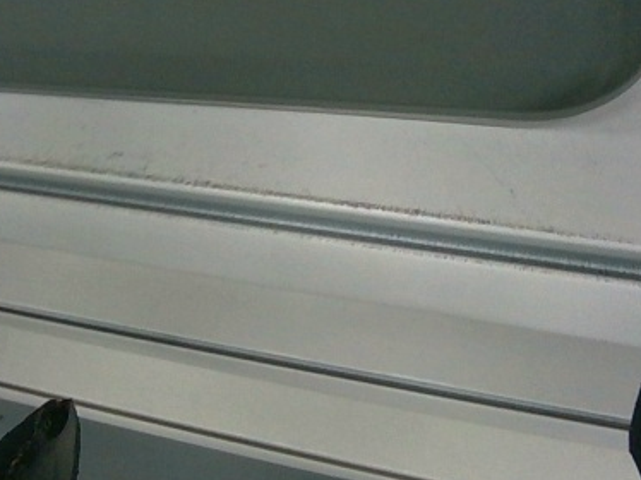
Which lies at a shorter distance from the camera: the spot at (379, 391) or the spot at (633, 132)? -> the spot at (633, 132)
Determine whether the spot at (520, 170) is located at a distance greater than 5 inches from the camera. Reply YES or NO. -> YES
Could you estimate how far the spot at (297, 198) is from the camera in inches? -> 7.5 inches
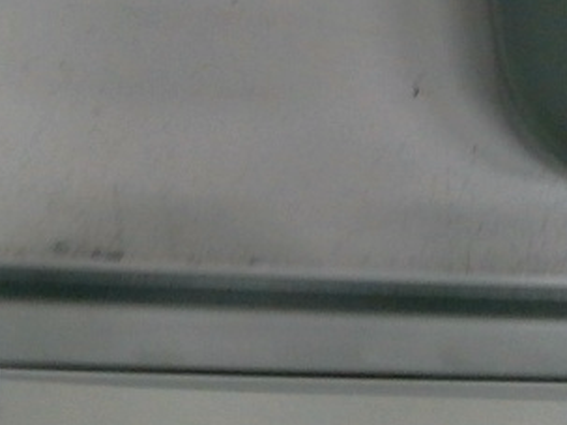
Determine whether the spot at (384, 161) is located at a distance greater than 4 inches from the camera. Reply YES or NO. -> YES
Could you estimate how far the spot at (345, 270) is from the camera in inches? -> 6.1 inches
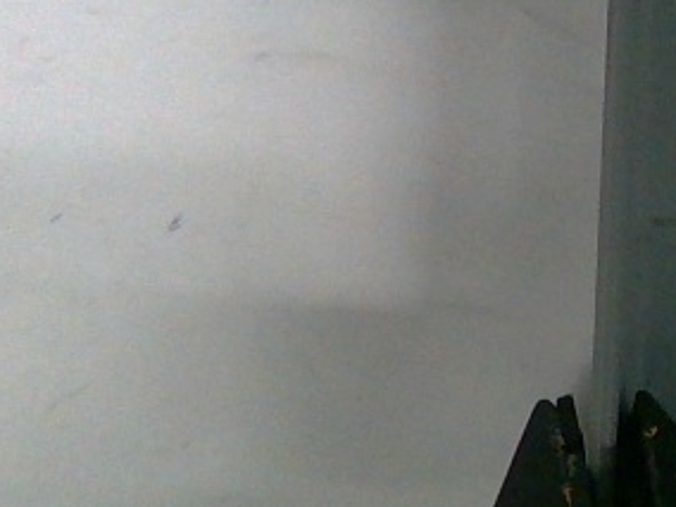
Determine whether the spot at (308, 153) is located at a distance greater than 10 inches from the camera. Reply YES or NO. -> NO
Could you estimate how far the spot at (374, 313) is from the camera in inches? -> 4.5 inches
